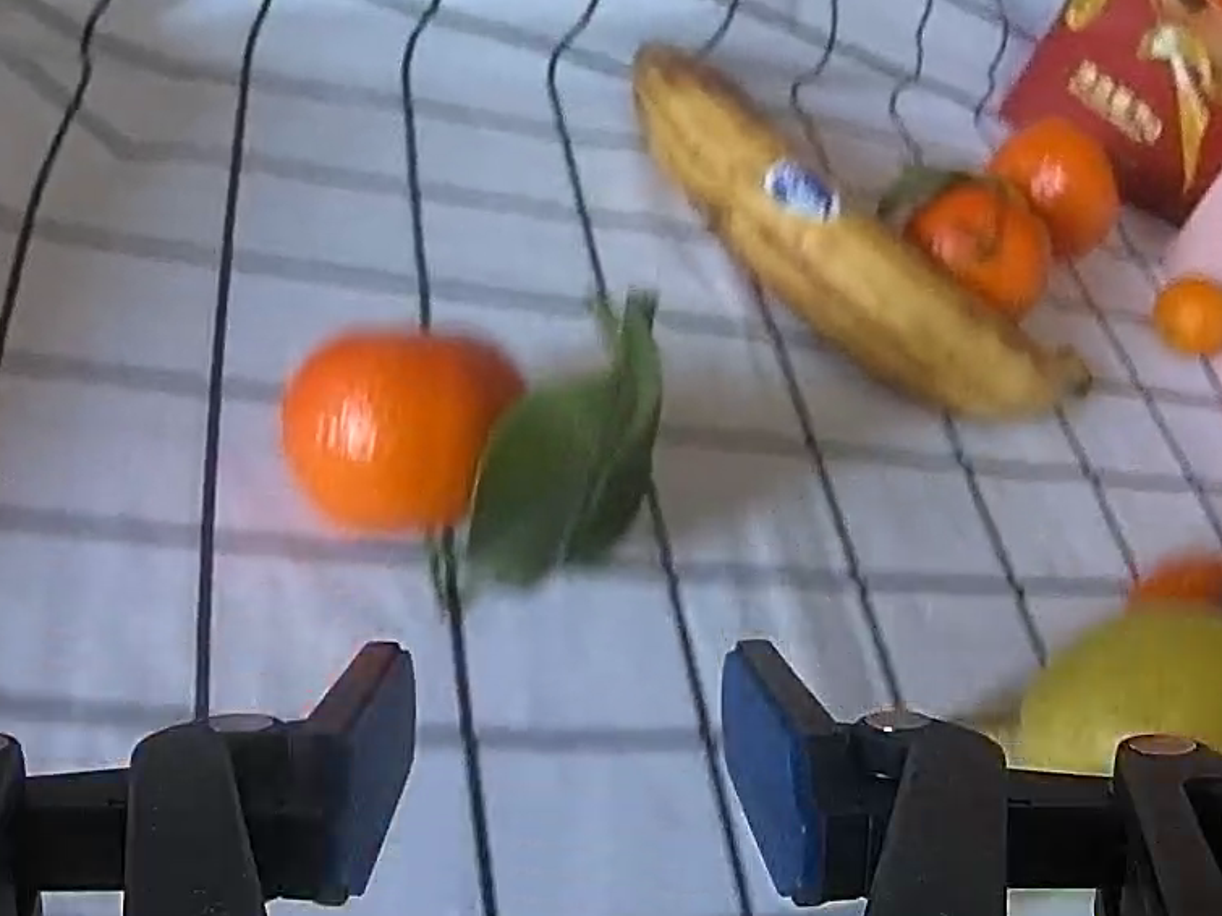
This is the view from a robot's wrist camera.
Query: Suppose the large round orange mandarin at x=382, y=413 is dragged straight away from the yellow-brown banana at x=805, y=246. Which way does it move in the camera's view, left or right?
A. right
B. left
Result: B
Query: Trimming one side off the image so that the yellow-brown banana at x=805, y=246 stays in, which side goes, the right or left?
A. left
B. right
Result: A
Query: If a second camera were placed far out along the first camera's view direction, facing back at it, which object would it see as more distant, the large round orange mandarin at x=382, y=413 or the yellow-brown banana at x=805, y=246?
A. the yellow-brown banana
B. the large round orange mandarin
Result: B
